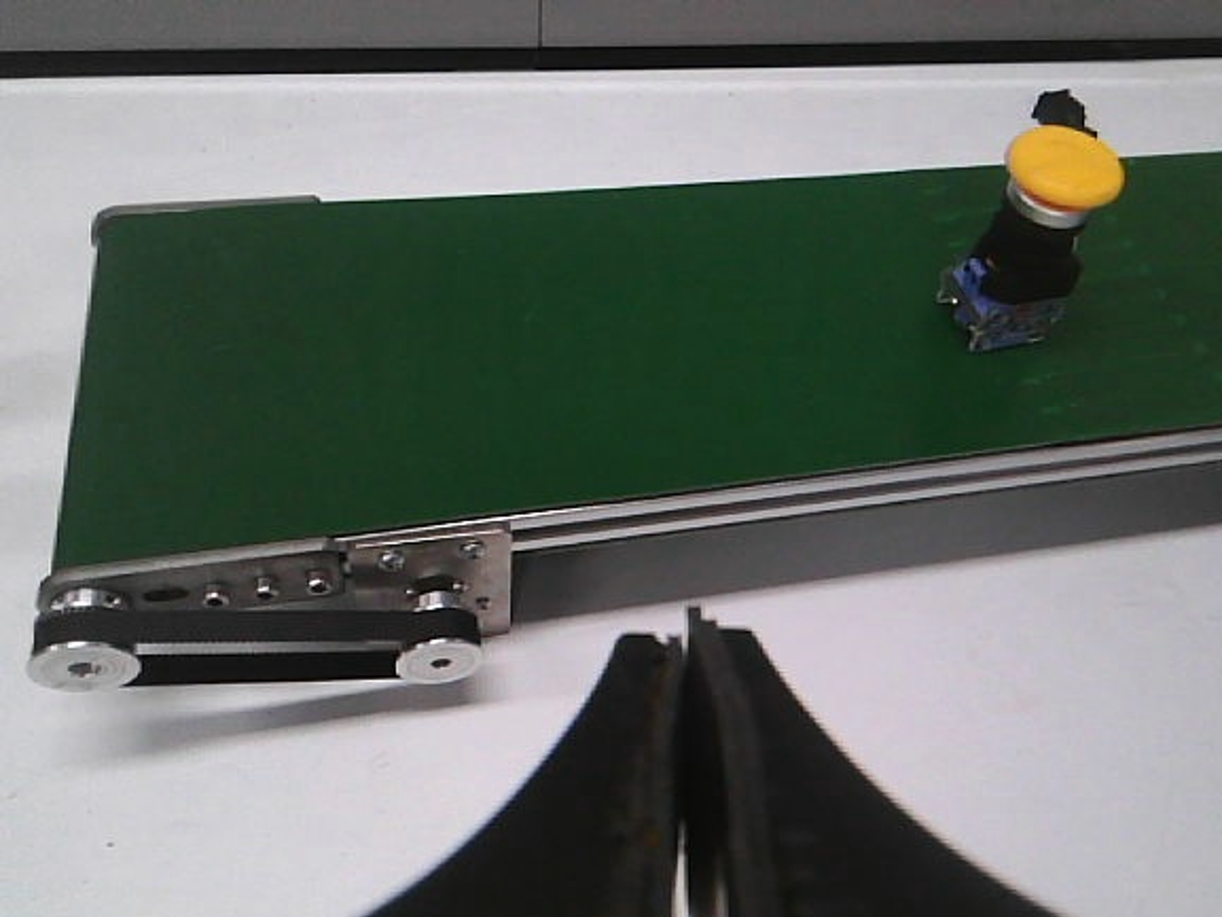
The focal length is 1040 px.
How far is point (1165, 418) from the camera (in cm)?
37.5
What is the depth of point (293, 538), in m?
0.308
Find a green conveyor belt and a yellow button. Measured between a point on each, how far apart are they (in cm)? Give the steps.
Green conveyor belt: at (365, 365), depth ≈ 35.1 cm
Yellow button: at (1066, 168), depth ≈ 33.4 cm
Difference in the image plane ≈ 23.7 cm
Depth difference = 35.1 − 33.4 = 1.7 cm
Straight-line distance = √(difference in the image plane² + depth difference²) = √(23.7² + 1.7²) = 23.8 cm
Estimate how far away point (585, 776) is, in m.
0.086
